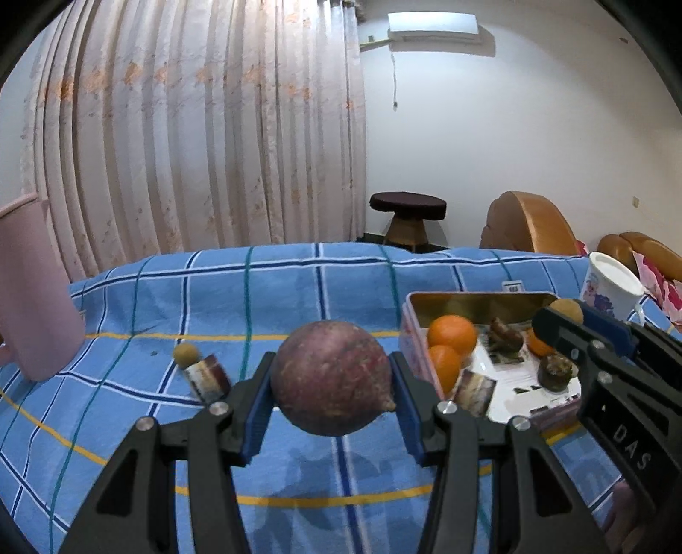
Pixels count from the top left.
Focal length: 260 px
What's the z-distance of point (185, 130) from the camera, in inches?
32.6 in
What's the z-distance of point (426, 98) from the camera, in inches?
73.3 in
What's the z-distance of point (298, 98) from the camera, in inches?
52.6 in
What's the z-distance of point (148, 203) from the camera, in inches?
29.1 in
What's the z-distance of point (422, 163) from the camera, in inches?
84.9 in
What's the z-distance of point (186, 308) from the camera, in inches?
10.0 in
